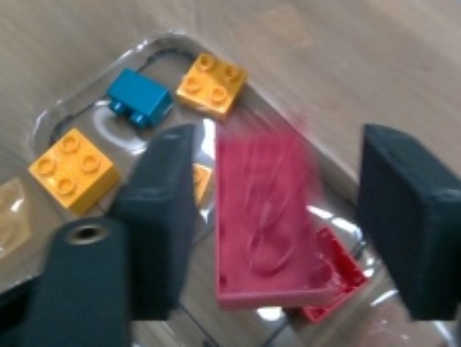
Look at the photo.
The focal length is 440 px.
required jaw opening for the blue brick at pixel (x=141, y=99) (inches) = 1
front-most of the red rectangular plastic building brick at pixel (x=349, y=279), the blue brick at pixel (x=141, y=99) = red rectangular plastic building brick
